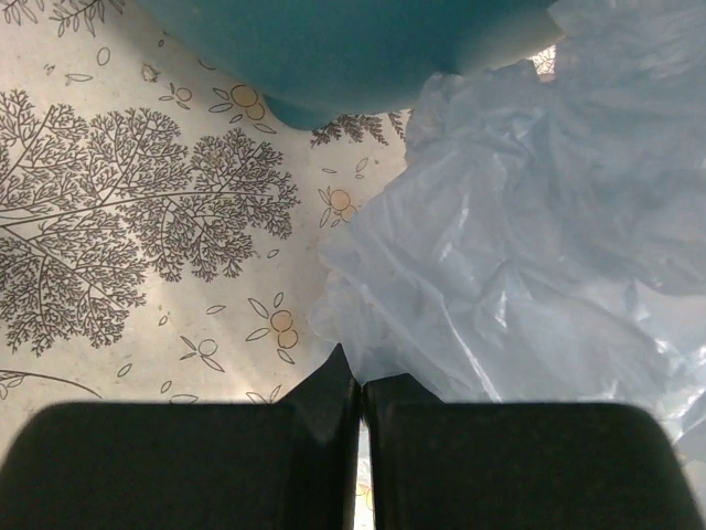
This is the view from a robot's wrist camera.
lens-to-surface at (117,150) distance: 178 mm.
sensor-to-surface at (74,463) distance: 33 mm.
the surface at (462,148) vs the surface at (278,317) nearer: The surface at (462,148).
the surface at (374,308) z distance from camera: 117 mm.
3D distance between the surface at (74,463) and the surface at (374,308): 88 mm.
Distance (the surface at (117,150), the surface at (278,317)): 88 mm.
estimated depth of the surface at (86,308): 168 mm.
